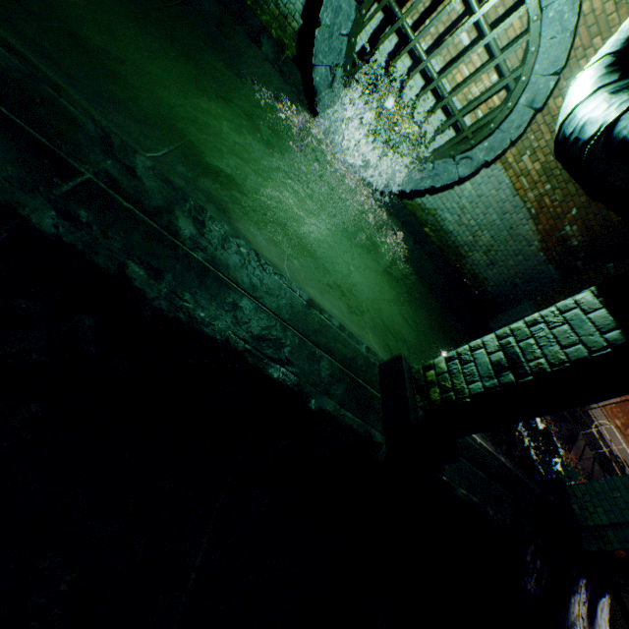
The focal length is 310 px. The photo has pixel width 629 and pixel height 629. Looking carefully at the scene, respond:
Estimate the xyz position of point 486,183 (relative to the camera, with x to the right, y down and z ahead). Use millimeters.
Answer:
(3175, -2415, 5789)

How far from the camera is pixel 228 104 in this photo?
13.3ft

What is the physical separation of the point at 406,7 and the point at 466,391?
528 cm

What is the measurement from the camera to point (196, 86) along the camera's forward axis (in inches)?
145

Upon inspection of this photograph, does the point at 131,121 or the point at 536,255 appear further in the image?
the point at 536,255

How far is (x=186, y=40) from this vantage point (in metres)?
3.78

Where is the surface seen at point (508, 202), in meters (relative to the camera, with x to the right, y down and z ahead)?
(3.70, -2.12, 5.99)

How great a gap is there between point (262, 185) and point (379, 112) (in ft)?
9.50

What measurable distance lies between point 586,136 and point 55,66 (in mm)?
3313

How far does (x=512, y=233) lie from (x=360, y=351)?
224 inches

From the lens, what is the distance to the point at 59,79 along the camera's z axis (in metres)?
1.80

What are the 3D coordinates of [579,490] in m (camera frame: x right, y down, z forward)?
(4.22, 2.81, 5.01)

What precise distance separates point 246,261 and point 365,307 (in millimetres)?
2190

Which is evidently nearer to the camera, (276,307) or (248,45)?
(276,307)

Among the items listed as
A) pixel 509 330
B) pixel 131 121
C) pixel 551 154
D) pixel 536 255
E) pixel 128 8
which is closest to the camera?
pixel 509 330

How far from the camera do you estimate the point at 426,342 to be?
5375mm

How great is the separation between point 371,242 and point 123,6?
4153 millimetres

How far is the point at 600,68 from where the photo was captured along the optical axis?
2.12 meters

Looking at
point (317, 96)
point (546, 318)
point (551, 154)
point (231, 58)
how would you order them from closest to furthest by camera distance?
point (546, 318)
point (231, 58)
point (317, 96)
point (551, 154)

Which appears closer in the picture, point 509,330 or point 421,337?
point 509,330

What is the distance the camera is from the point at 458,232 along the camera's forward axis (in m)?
6.50

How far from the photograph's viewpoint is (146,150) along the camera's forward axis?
2.11 m

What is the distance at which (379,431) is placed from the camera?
2.15 metres
